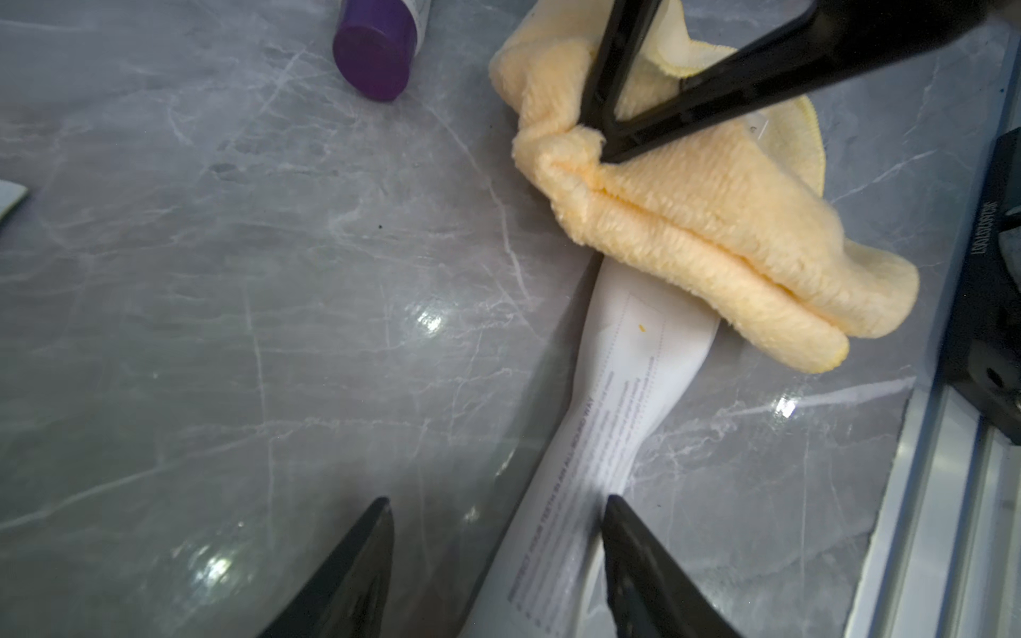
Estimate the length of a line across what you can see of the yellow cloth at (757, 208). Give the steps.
Actual size: about 15.3 cm
Edges: (495, 55), (913, 300)
Size in the image = sqrt((913 - 495)^2 + (300 - 55)^2) = 485 px
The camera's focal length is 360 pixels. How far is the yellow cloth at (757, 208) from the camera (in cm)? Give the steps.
Distance = focal length * actual size / size in the image = 360 * 15.3 / 485 = 11.4 cm
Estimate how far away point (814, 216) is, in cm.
10.6
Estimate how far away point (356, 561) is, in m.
0.07
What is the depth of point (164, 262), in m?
0.11
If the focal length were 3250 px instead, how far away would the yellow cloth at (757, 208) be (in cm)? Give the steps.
Distance = focal length * actual size / size in the image = 3250 * 15.3 / 485 = 102.5 cm
